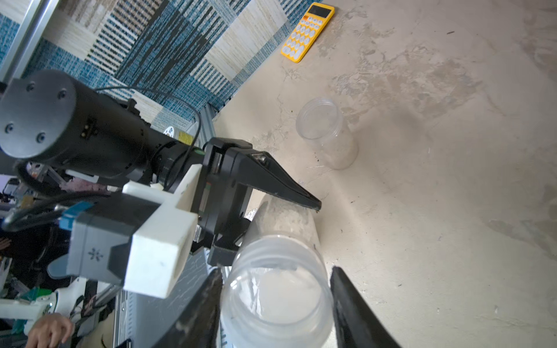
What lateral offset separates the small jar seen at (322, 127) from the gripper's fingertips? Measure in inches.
right 2.4 in

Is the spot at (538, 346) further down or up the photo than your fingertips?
down

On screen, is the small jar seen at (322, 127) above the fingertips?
yes

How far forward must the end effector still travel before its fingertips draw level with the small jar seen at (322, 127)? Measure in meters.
0.202 m

